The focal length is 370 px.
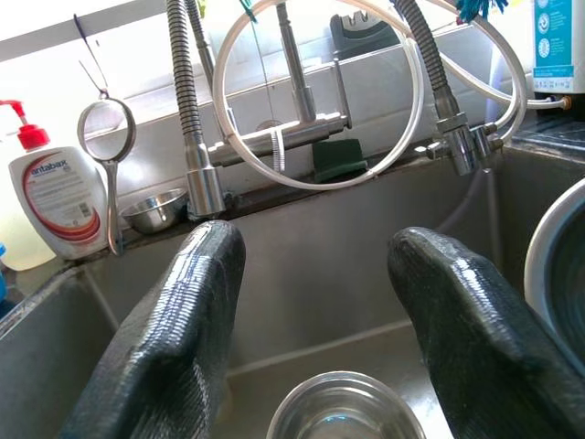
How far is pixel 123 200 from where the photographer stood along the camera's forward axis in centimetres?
47.5

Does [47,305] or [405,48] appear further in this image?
[405,48]

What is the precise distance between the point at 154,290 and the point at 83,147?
0.46 metres

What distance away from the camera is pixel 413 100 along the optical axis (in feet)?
1.51

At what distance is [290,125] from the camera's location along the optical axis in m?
0.43

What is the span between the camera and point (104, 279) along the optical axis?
45.5cm

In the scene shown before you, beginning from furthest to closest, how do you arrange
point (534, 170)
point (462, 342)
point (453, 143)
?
point (534, 170) > point (453, 143) > point (462, 342)

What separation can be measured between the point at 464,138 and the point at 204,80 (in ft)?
0.98

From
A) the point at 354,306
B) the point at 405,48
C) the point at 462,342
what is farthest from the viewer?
the point at 354,306

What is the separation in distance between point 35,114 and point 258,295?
0.35 meters

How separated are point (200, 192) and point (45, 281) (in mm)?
284

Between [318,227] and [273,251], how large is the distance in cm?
6.5

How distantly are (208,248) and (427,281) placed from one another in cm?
4.8

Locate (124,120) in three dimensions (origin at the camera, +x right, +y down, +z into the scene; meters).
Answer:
(-0.212, -0.120, 0.455)

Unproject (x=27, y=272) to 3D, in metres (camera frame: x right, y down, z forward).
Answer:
(-0.335, 0.070, 0.456)

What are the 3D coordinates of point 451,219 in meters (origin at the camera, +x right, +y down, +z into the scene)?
(0.201, 0.004, 0.472)

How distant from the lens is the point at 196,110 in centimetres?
26.2

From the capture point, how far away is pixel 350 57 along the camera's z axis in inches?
19.50

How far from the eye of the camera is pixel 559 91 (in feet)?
1.31

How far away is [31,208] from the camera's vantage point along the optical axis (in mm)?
426

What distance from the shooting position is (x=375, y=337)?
515 mm

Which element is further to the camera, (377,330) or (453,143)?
(377,330)

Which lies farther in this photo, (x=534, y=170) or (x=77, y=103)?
(x=77, y=103)
